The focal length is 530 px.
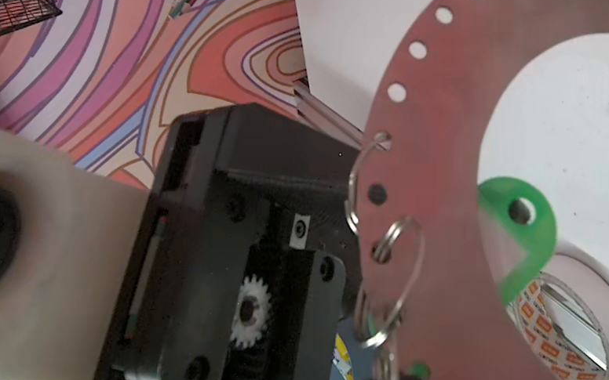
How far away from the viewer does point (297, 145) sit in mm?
140

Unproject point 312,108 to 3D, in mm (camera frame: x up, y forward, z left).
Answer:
(107, 717, -14)

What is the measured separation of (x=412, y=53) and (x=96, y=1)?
58.0 cm

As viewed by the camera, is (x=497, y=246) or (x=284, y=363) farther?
(x=284, y=363)

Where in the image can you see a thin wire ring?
(399,288)

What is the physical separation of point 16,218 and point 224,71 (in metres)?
0.621

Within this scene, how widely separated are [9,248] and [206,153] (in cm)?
5.7

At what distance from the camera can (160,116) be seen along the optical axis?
2.291 feet

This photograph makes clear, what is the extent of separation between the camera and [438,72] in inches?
4.85

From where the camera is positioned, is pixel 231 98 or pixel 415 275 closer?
pixel 415 275

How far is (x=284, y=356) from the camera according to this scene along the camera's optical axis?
0.173 metres

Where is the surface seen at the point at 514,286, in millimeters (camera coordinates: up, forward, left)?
(-21, 123, -50)

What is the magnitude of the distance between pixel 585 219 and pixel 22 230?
12.90 inches

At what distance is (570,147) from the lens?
32.1 centimetres

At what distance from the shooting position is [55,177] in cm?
11.2

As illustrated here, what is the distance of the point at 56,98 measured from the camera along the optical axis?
0.643m

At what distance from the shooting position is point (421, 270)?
115 mm

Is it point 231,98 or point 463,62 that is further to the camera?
point 231,98
